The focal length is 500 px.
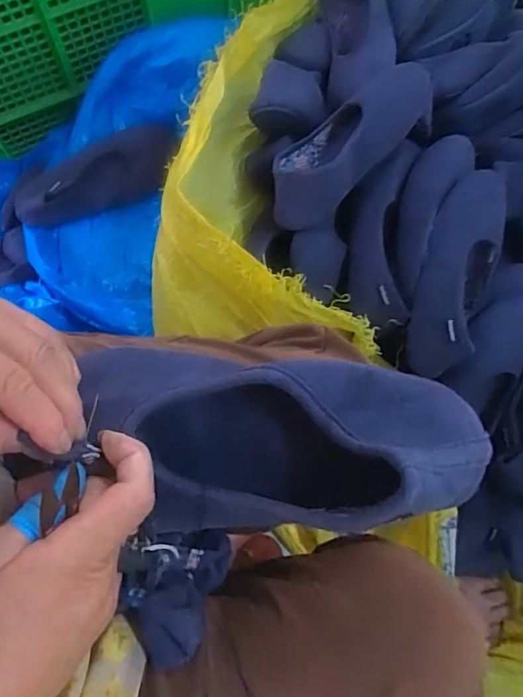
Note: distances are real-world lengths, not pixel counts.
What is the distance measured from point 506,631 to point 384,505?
0.61m

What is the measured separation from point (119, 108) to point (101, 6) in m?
0.16

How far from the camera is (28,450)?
9.88 inches

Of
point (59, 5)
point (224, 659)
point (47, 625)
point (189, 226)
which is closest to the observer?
point (47, 625)

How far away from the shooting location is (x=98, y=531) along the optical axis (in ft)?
0.73

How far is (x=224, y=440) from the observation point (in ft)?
0.94

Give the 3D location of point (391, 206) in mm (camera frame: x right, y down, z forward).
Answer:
(162, -183, 623)

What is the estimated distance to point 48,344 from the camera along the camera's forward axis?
249 millimetres

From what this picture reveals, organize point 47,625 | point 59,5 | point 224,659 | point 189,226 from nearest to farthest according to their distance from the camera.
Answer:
1. point 47,625
2. point 224,659
3. point 189,226
4. point 59,5

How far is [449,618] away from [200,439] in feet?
0.56

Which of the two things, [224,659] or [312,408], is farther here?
[224,659]

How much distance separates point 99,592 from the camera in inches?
8.80

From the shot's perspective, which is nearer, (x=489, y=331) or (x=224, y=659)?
(x=224, y=659)

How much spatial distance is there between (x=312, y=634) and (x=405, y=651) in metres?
0.05

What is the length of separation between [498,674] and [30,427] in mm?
690

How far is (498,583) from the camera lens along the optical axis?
740mm

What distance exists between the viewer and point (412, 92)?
1.920 feet

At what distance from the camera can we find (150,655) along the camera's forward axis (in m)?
0.30

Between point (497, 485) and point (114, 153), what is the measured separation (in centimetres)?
69.5

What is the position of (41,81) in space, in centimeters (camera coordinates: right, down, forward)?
(-36.9, -44.8, 74.9)

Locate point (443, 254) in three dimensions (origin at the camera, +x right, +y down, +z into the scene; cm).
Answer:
(21.4, -11.6, 60.1)

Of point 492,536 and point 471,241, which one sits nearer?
point 471,241

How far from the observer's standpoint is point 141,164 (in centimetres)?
73.7
